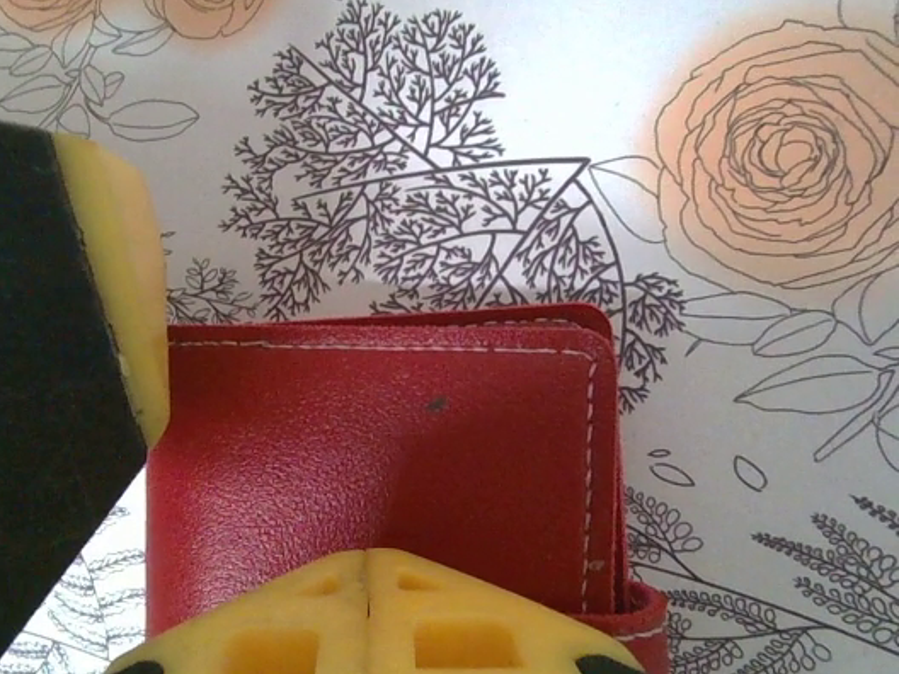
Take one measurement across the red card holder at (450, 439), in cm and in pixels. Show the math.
True size: about 7.0 cm
Opposite edges: (148, 498), (620, 498)
Apparent size = 620 - 148 = 472 px
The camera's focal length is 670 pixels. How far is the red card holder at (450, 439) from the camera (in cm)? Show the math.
Distance from the camera = focal length * true size / apparent size = 670 * 7.0 / 472 = 9.9 cm
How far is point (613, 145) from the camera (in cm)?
10.3
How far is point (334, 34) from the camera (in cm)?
11.9
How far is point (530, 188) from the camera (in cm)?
10.7
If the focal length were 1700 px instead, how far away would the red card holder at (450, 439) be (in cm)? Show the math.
Distance from the camera = focal length * true size / apparent size = 1700 * 7.0 / 472 = 25.2 cm
